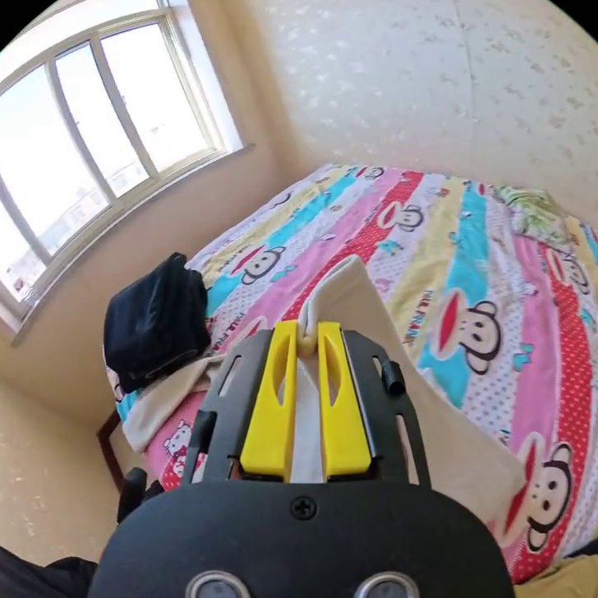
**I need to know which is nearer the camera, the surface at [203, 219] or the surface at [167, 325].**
the surface at [167, 325]

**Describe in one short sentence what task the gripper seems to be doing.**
The gripper seems to be picking up or folding a cream-colored piece of clothing or cloth.

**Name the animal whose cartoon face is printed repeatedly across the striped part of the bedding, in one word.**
Monkey

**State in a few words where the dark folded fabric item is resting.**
On the bed, near the window

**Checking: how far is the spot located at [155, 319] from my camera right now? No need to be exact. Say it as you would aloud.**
forty-five centimetres

